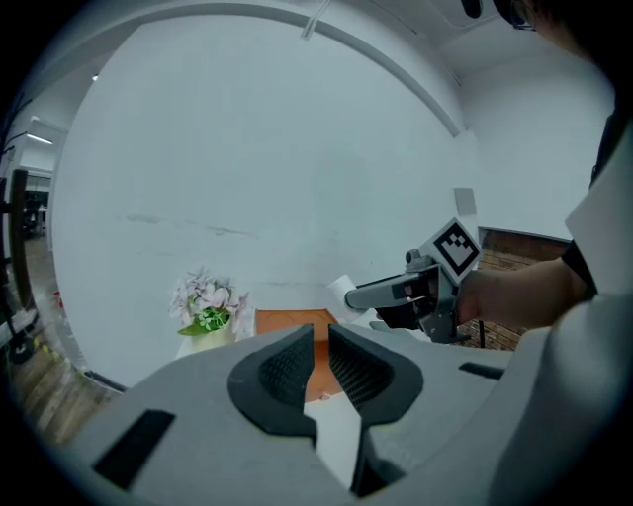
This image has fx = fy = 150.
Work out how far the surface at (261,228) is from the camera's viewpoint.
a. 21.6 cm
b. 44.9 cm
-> b
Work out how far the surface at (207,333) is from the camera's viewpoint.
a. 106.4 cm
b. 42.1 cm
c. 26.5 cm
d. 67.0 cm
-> c
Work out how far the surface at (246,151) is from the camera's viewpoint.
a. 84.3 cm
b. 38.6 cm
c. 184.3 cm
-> b
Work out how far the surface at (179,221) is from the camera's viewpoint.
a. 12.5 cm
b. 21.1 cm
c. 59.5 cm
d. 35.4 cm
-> d
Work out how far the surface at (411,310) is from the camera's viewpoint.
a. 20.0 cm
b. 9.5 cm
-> a
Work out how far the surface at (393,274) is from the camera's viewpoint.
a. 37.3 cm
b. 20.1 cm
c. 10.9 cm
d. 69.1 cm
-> d
